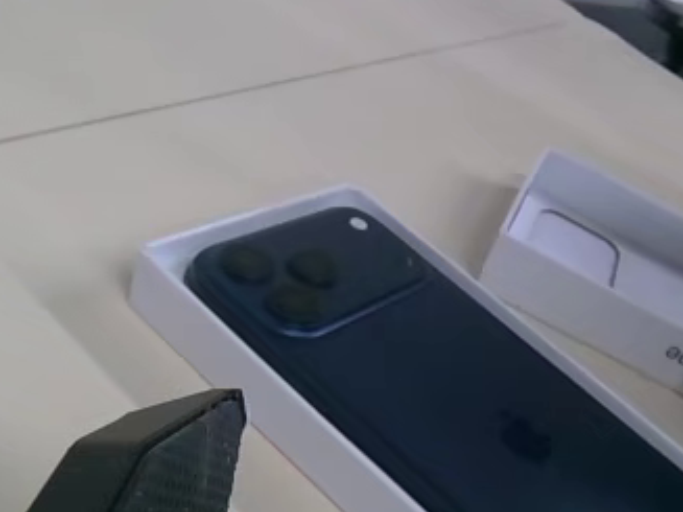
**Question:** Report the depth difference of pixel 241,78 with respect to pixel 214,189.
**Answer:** About 0.069 meters.

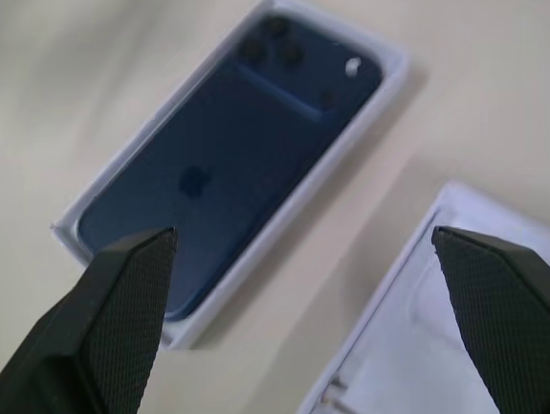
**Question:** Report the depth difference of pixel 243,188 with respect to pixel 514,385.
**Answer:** About 0.107 meters.

